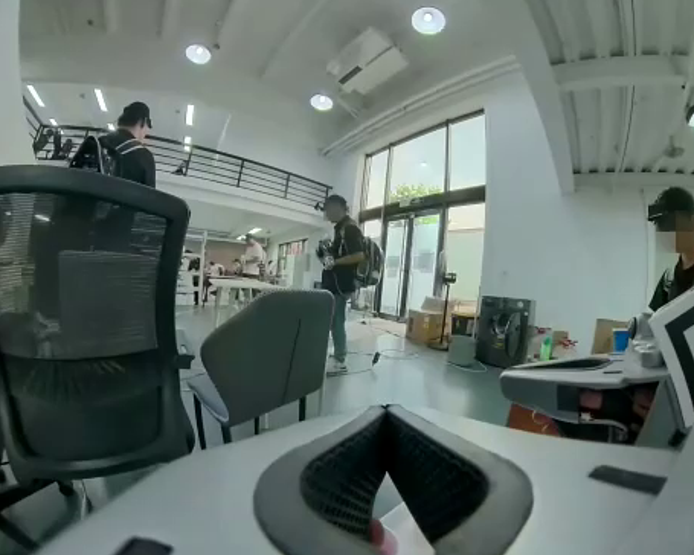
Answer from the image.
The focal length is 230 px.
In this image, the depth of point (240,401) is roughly 22.0 in.
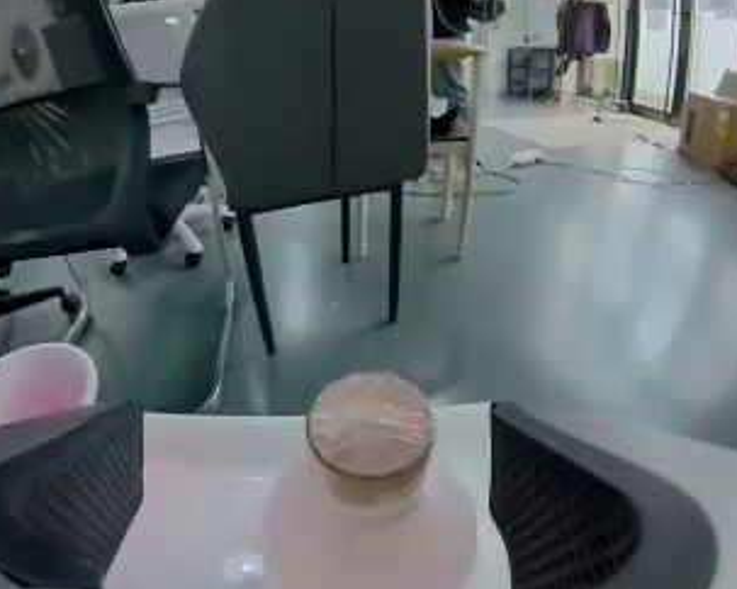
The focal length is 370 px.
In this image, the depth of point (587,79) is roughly 134.7 in.
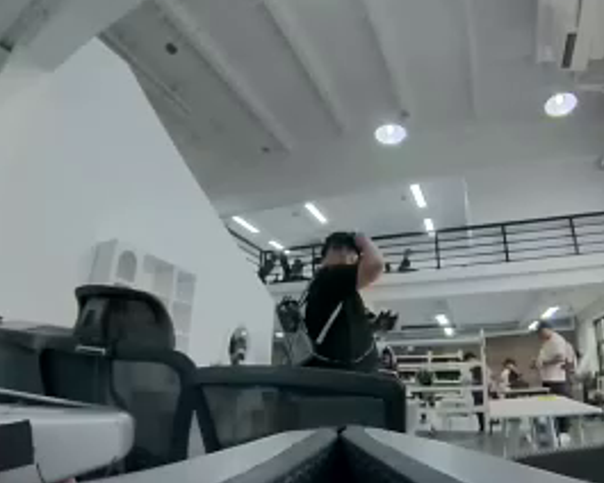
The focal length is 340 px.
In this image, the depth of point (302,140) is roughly 229.0 in.
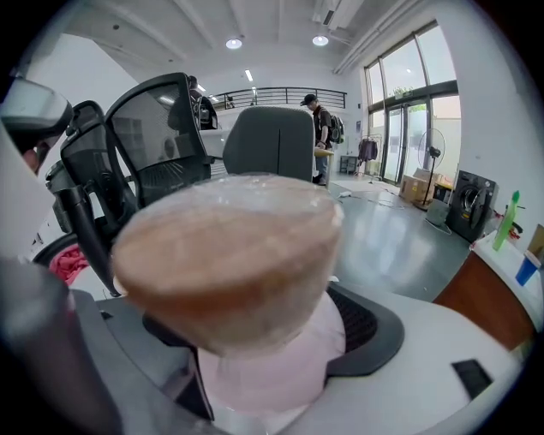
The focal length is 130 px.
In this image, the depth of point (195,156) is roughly 18.6 in.
